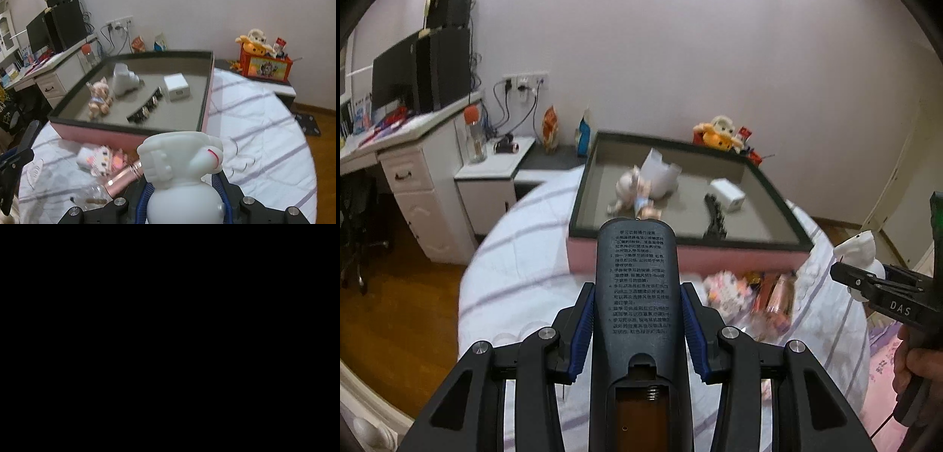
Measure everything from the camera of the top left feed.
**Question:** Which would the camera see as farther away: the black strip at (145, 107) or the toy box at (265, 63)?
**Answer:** The toy box

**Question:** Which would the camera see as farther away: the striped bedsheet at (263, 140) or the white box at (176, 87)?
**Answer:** The white box

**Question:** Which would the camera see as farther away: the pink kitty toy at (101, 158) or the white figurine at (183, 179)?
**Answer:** The pink kitty toy

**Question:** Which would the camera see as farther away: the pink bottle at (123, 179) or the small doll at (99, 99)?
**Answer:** The small doll

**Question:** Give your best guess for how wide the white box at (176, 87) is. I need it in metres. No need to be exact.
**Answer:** ~0.04 m

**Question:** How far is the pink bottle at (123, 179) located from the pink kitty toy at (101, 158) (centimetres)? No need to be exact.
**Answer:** ~6 cm

